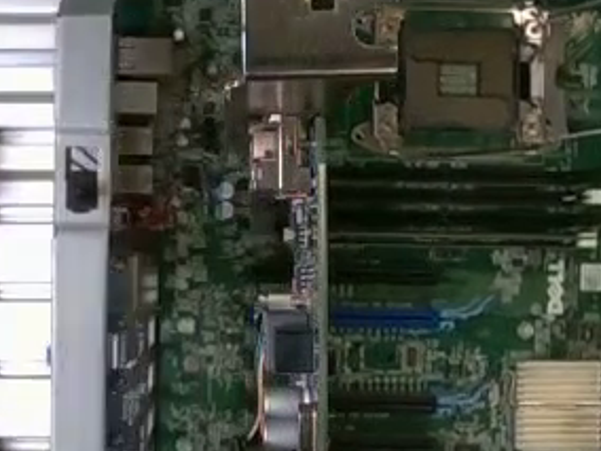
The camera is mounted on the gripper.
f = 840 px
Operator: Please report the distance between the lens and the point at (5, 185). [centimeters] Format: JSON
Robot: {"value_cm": 41.0}
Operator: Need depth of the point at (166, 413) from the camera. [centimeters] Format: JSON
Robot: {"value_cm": 39.3}
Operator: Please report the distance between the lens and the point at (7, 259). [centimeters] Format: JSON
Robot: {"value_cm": 40.8}
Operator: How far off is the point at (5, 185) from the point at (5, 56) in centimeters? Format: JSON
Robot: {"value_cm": 6.5}
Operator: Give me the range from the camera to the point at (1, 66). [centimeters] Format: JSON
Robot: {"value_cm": 41.3}
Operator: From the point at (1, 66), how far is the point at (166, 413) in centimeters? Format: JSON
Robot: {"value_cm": 19.3}
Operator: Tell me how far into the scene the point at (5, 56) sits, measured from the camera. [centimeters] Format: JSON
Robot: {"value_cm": 41.4}
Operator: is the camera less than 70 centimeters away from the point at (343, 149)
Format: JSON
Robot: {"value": true}
